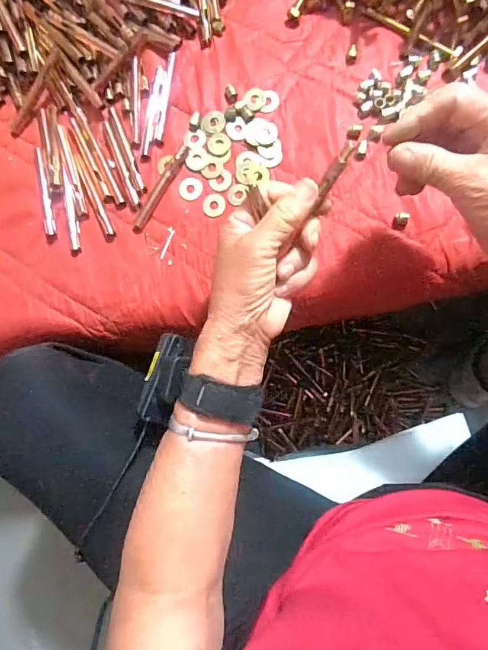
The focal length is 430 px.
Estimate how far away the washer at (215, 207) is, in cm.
39.8
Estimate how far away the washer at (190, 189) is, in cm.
40.2
